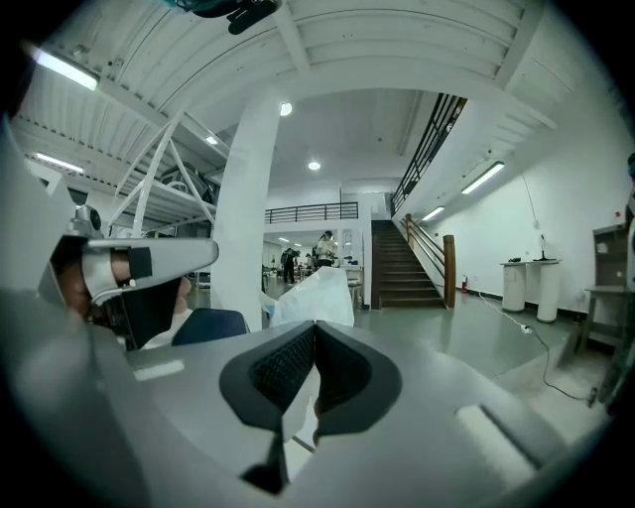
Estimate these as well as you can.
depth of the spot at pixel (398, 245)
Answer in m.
3.59 meters
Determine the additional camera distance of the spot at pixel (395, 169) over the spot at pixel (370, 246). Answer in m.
2.39 meters
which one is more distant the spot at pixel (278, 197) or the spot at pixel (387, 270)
The spot at pixel (278, 197)
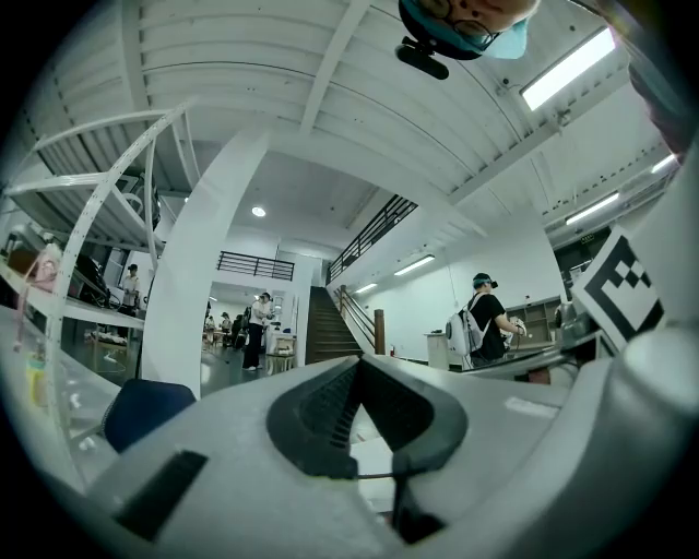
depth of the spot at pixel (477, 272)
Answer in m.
2.56 meters
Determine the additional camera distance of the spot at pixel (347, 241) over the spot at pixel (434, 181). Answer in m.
4.43 meters
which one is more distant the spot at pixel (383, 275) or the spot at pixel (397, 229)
The spot at pixel (383, 275)
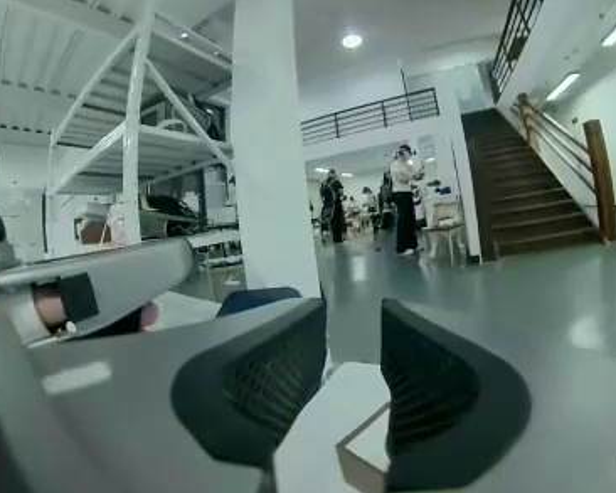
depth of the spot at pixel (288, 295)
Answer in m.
0.95 meters
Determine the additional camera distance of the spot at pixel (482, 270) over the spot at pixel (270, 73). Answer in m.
1.12 meters
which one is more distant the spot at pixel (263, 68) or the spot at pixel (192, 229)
The spot at pixel (192, 229)
